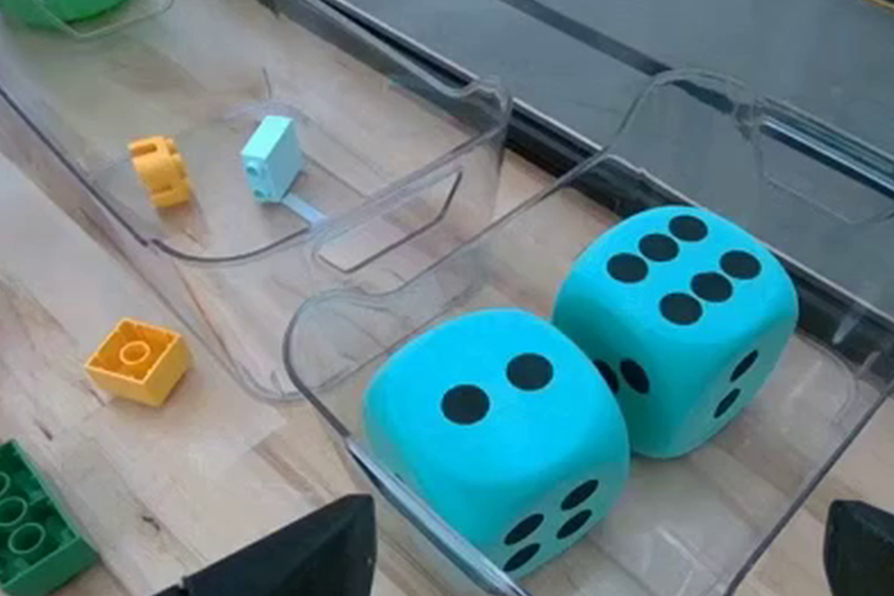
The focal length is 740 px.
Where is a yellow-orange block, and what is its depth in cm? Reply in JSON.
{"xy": [137, 365], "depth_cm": 34.7}
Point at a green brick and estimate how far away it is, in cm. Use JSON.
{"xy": [37, 553], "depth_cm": 29.1}
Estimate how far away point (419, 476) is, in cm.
25.4
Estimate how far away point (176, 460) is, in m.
0.339
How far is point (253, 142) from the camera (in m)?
0.416
